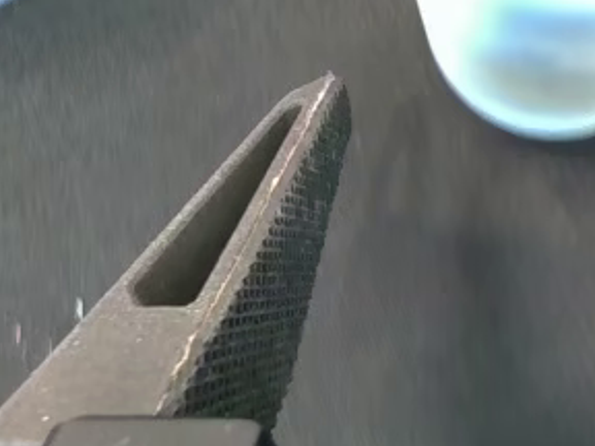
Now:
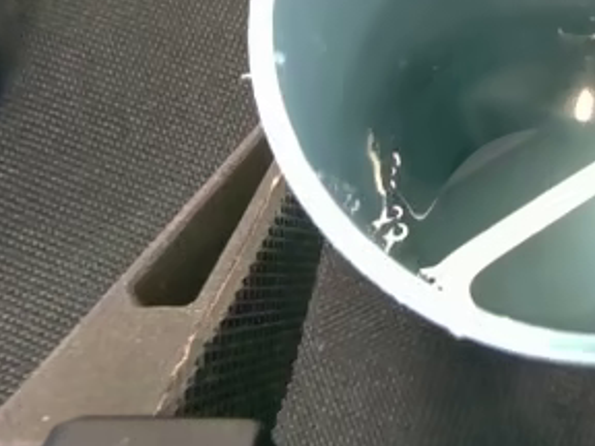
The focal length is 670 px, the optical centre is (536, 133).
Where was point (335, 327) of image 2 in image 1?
[368, 128]
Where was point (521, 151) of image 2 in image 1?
out of view
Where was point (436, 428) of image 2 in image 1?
[454, 207]
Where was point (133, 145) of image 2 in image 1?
out of view
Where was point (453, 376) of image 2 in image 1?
[468, 168]
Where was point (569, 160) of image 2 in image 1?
out of view
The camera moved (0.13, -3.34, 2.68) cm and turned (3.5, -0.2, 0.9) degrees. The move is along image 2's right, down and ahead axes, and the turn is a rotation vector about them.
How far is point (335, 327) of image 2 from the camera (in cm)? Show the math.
Same point in image 1: (368, 128)
Lens distortion: small
With the camera's turn undone = (368, 128) rotated by (-3.5, 0.2, -0.9) degrees = (370, 172)
Shift in y = 172 - 327 = -155 px
Pixels from centre = 172 - 133 = 39 px
Depth = (focal length * move down - pixels from centre * move ahead) / shift = (670 * (-3.34) - 39 * 2.68) / (-155) = (-2237.8 - 104.52) / (-155) = -2342.32 / (-155) = 15.1 cm
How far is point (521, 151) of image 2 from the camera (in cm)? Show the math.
Same point in image 1: out of view, so can't triangulate
Depth by eye ~ 14.2 cm
